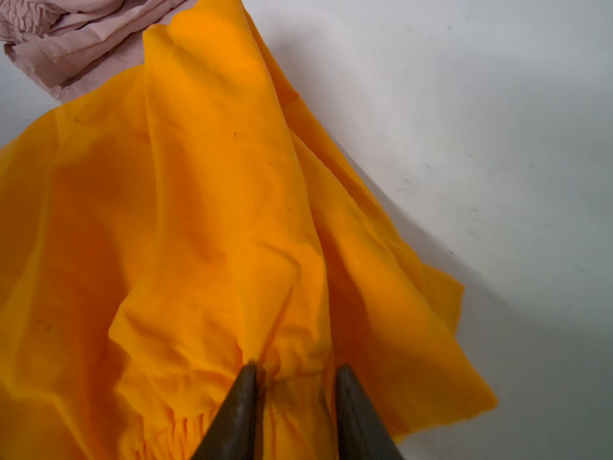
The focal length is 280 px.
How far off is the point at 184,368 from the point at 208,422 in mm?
21

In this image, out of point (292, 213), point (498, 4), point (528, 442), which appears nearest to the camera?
point (292, 213)

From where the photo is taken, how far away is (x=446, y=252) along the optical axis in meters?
0.154

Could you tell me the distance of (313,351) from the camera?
0.087 m

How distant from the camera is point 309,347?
0.289 feet

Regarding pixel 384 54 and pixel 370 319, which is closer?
pixel 370 319

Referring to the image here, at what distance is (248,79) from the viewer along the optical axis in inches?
4.87

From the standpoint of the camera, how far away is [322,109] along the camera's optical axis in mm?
192

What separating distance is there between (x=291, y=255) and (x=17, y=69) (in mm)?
380

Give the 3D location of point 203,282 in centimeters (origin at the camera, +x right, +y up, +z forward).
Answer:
(-4.4, -2.1, 11.6)

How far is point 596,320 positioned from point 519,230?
4.8cm

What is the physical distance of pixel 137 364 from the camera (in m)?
0.111

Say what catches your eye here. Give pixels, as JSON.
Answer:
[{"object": "pink shorts", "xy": [76, 31]}]

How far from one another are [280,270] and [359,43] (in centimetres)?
18.5

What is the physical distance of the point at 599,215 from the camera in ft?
0.483

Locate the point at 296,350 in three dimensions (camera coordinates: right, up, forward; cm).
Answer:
(-0.3, -3.5, 8.8)

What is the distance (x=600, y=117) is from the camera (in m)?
0.162
